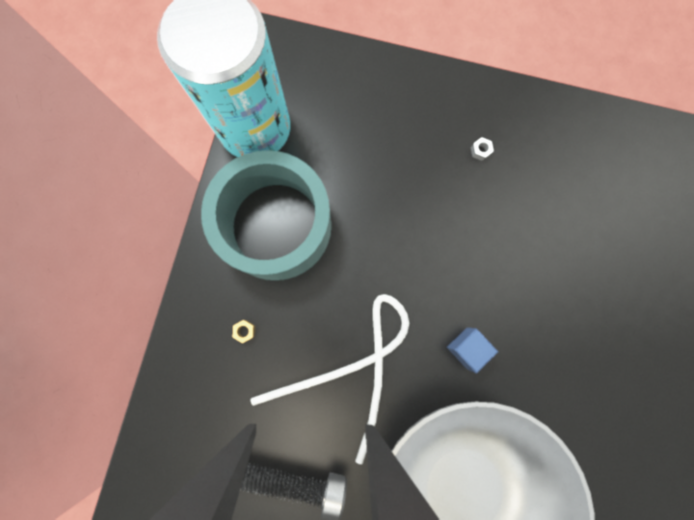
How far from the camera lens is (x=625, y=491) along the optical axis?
1.005 feet

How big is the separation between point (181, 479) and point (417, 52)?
431 millimetres

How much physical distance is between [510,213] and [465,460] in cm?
21.4

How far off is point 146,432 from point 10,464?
595 mm

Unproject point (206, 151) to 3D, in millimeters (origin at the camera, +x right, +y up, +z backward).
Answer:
(-477, 369, -1278)

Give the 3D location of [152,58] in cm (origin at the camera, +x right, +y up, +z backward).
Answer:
(-68.5, 71.2, -132.5)

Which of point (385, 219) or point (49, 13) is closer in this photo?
point (385, 219)

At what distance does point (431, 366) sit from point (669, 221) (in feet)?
0.835

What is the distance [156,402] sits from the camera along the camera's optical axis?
311 mm

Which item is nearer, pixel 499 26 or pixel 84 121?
pixel 84 121

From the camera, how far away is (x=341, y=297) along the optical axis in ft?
1.069

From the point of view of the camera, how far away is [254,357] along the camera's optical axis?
1.041ft

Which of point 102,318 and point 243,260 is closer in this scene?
point 243,260

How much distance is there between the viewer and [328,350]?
12.57 inches

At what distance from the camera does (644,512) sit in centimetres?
30.4

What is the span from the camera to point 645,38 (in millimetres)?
1365

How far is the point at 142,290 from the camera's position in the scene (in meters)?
0.945

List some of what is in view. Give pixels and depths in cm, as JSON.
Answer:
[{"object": "can", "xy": [226, 70], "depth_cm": 22.3}, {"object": "bowl", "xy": [493, 466], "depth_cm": 30.4}, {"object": "cube", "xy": [472, 350], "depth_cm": 29.7}, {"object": "nut", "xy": [237, 332], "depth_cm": 31.4}, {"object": "bolt", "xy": [299, 489], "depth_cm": 28.3}]
